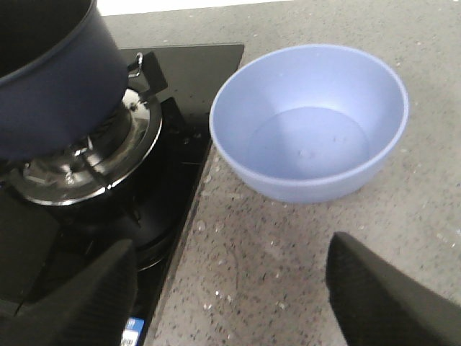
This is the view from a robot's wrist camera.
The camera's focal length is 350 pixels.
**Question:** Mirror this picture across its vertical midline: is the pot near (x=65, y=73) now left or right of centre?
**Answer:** Right.

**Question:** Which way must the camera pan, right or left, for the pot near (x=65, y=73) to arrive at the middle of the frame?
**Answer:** Left.

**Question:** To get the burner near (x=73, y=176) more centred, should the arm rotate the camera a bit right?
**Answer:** No.

